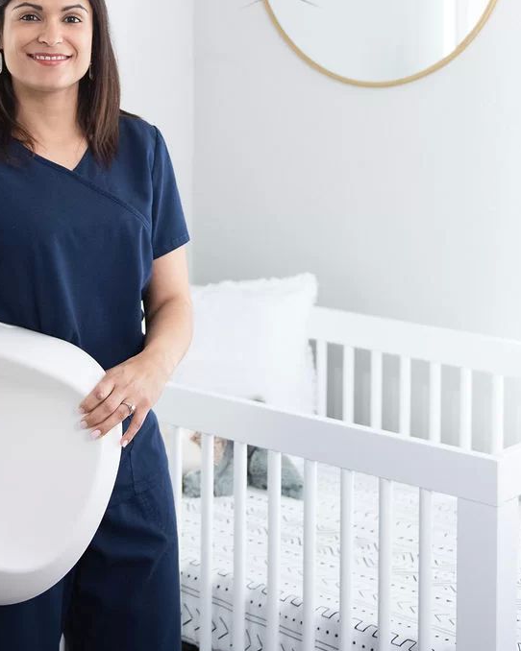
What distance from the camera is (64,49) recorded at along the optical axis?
1379 millimetres

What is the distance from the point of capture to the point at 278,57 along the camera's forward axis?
8.74 feet

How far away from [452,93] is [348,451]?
1.04 metres

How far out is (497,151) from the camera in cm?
234

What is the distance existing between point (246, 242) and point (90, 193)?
1.40 m

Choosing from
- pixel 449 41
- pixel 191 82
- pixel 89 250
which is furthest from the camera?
pixel 191 82

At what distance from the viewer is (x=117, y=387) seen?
1367 mm

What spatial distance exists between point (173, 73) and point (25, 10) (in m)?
1.43

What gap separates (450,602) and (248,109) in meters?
1.37

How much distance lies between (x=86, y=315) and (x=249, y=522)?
0.87 meters

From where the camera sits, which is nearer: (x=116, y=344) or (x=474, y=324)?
(x=116, y=344)

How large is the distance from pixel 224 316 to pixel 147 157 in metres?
0.90

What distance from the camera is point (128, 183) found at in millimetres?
1469

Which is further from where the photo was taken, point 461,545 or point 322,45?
point 322,45

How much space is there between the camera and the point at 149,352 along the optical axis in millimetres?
1463

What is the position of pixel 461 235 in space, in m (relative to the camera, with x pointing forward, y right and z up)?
(2.43, 0.42, 0.19)

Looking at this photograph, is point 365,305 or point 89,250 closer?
point 89,250

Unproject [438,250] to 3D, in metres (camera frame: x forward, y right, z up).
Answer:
(2.47, 0.38, 0.16)

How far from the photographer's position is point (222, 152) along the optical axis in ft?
9.23

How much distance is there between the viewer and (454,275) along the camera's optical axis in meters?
2.45

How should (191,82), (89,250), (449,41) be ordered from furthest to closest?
1. (191,82)
2. (449,41)
3. (89,250)

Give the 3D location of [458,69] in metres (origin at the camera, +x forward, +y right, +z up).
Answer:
(2.38, 0.41, 0.53)

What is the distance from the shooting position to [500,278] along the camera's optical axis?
2.38m
